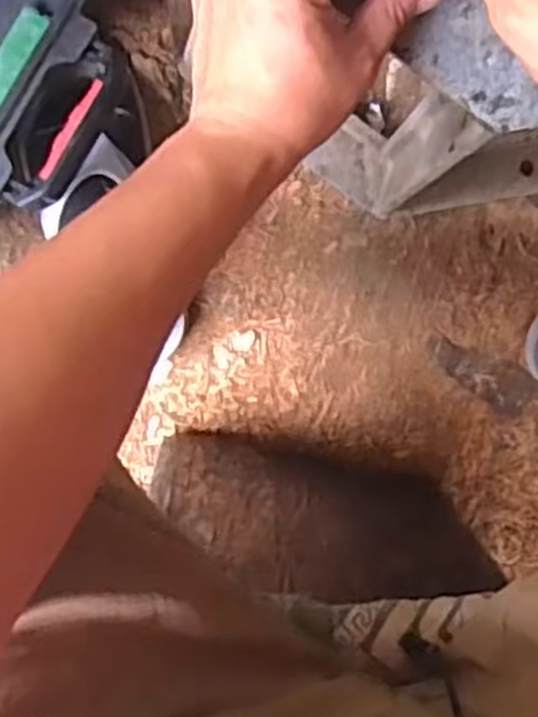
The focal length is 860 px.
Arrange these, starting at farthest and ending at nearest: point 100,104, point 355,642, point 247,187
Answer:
point 100,104 > point 355,642 > point 247,187

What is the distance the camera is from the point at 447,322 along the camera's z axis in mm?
792

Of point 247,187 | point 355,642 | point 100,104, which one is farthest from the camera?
point 100,104

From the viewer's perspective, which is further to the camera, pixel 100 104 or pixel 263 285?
pixel 263 285

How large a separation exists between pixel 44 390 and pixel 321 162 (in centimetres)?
50.6

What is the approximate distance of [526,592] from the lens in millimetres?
444

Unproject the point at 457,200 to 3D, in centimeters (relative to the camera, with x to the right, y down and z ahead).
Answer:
(16.7, -13.9, 74.6)

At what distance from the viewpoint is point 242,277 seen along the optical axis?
79.1 centimetres

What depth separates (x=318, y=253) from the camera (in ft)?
2.570

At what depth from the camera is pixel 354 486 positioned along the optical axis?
830 millimetres

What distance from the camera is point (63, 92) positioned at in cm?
72.7

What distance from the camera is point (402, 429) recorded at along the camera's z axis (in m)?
0.814

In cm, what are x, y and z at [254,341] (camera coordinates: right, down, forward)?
(-1.3, -1.7, 80.1)

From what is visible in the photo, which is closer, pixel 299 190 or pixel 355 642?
pixel 355 642

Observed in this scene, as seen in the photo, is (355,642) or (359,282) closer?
(355,642)

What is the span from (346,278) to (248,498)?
0.733 feet

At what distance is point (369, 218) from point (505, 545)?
0.337m

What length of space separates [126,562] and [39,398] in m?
0.124

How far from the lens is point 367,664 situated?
0.487 meters

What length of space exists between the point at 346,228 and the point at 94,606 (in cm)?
48.6

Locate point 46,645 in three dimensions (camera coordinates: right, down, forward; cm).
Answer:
(-8.4, 10.8, 35.2)

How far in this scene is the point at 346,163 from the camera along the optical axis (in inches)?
28.83

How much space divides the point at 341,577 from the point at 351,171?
1.250 ft
